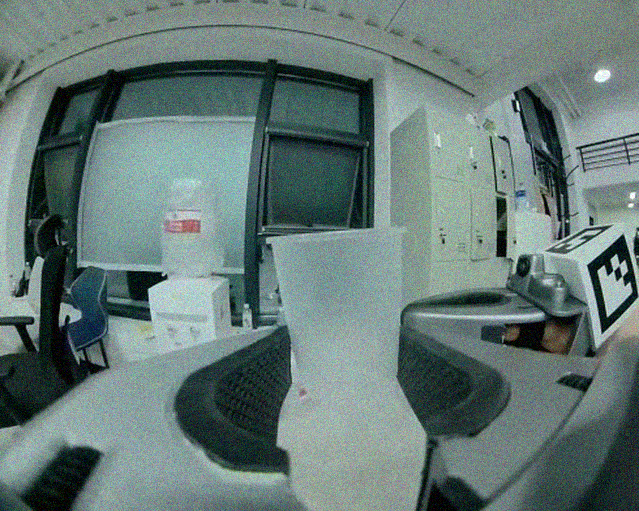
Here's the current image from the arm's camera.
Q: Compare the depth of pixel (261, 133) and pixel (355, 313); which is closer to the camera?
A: Pixel (355, 313).
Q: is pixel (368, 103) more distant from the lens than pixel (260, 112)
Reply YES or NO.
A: YES.
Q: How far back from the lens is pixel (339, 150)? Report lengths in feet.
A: 5.2 ft.
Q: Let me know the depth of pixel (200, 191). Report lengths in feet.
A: 2.6 ft.
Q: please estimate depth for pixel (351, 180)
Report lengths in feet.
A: 5.5 ft.
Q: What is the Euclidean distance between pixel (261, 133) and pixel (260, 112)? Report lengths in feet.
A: 0.6 ft.
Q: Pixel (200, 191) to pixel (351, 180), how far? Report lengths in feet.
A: 4.2 ft.
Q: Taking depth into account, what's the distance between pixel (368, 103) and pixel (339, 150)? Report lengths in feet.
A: 1.9 ft.
